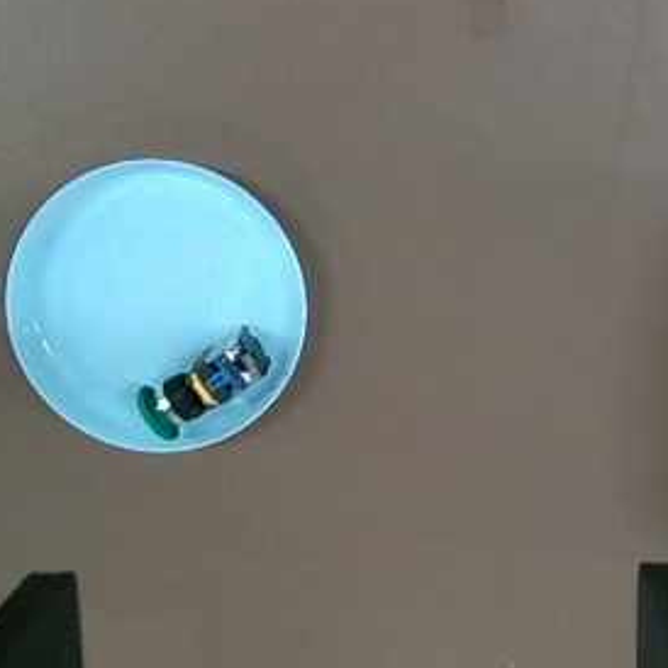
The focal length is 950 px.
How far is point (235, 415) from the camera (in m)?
0.588
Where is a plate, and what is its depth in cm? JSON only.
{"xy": [125, 284], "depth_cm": 59.3}
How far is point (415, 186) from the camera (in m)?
0.591
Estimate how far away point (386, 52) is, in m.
0.580
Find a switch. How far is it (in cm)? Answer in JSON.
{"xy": [206, 379], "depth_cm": 56.9}
